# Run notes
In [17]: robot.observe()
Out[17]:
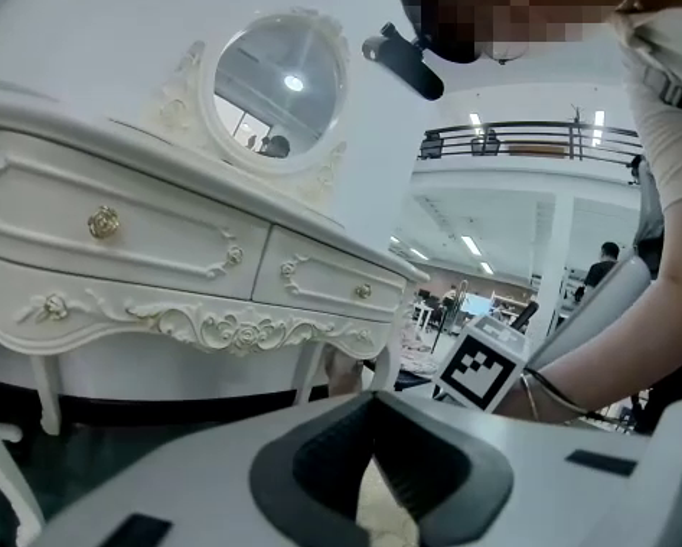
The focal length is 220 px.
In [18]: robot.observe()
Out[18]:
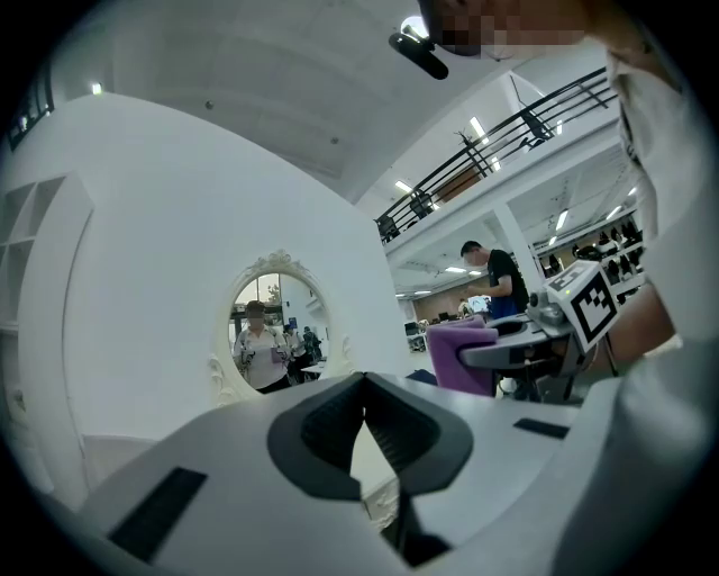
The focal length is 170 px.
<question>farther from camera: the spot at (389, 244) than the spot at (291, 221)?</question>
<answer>yes</answer>
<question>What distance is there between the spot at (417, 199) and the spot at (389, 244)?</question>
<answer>~1102 mm</answer>
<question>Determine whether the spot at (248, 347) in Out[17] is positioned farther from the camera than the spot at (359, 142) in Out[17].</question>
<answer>no</answer>
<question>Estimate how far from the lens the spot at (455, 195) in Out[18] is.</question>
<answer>2509 mm from the camera.</answer>
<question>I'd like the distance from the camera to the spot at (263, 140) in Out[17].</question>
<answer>Approximately 638 mm.</answer>
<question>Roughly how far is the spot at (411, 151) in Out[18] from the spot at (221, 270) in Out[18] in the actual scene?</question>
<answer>approx 4638 mm</answer>
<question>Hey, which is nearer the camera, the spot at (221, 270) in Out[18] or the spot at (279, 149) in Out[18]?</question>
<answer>The spot at (221, 270) in Out[18].</answer>
